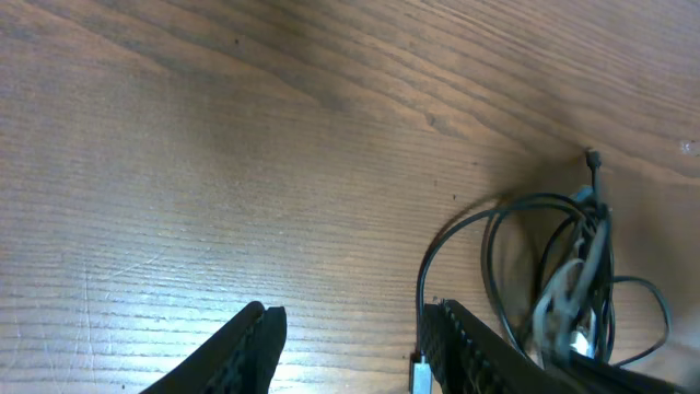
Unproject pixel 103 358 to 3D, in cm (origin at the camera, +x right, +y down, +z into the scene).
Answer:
(-13.6, 8.8, 19.1)

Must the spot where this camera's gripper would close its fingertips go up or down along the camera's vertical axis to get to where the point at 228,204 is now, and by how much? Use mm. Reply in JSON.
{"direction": "up", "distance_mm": 30}

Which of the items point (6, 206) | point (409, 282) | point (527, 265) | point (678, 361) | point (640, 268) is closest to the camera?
point (6, 206)

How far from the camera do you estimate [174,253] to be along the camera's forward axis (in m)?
0.201

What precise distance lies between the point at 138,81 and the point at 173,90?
0.017 meters

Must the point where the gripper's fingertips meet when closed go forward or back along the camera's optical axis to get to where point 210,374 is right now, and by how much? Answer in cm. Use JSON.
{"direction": "back", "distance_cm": 3.8}

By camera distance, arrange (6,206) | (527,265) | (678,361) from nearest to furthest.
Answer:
1. (6,206)
2. (527,265)
3. (678,361)

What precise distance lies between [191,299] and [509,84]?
27.5cm

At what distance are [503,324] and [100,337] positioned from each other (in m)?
0.279

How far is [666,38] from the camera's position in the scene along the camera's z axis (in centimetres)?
35.2

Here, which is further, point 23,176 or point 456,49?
point 456,49

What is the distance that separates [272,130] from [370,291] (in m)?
0.126

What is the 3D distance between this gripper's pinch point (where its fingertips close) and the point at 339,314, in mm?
151

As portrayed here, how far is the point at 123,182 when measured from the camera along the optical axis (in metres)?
0.191

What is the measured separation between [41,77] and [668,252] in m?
0.534

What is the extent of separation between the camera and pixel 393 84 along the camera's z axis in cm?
24.6

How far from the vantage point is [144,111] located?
19.3 centimetres

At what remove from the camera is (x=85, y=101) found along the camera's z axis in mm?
183

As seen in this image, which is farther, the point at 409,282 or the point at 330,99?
the point at 409,282

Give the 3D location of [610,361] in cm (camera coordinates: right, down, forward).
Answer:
(24.9, 15.9, 34.0)

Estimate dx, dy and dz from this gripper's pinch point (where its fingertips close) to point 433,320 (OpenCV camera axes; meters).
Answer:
(0.020, -0.005, -0.013)

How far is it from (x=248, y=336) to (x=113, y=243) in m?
0.161

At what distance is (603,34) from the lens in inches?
12.58

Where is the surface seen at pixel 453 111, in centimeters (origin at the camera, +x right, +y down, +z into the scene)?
(7.5, -6.4, 26.5)

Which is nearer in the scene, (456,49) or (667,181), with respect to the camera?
(456,49)

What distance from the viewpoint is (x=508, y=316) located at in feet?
0.956

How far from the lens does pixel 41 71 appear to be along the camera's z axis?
6.93 inches
